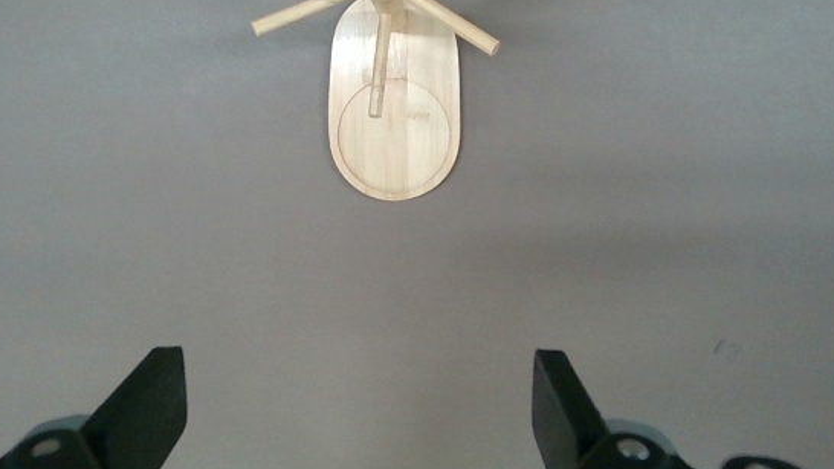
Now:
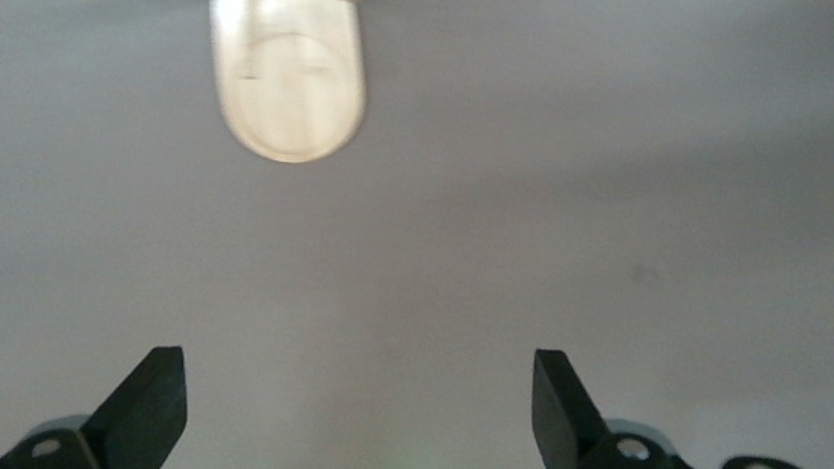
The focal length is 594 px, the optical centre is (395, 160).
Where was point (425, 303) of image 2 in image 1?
[498, 352]
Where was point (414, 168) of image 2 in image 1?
[501, 218]
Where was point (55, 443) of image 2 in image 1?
on the gripper
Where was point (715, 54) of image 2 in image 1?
[813, 134]
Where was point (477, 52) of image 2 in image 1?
[573, 112]
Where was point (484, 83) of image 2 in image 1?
[578, 142]
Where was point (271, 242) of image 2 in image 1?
[356, 274]
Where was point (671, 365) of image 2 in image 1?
[747, 450]
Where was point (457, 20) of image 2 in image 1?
[556, 80]
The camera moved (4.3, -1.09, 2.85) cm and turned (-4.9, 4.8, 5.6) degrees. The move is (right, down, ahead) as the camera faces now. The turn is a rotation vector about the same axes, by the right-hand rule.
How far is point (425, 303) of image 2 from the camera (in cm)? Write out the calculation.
In image 1: (498, 352)
Lens distortion: small
Without the rotation = (498, 352) rotated by (4.9, -4.8, -5.6) degrees = (461, 287)
Shift in x = 461 - 425 = 36 px
Pixels from centre = 461 - 395 = 66 px
Depth = (focal length * move right - pixels from centre * move ahead) / shift = (594 * 4.3 - 66 * 2.85) / 36 = (2554.2 - 188.1) / 36 = 2366.1 / 36 = 65.7 cm
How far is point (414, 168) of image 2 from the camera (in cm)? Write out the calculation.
In image 1: (501, 218)
Lens distortion: small
Without the rotation = (501, 218) rotated by (4.9, -4.8, -5.6) degrees = (453, 159)
Shift in x = 453 - 414 = 39 px
Pixels from centre = 453 - 395 = 58 px
Depth = (focal length * move right - pixels from centre * move ahead) / shift = (594 * 4.3 - 58 * 2.85) / 39 = (2554.2 - 165.3) / 39 = 2388.9 / 39 = 61.3 cm
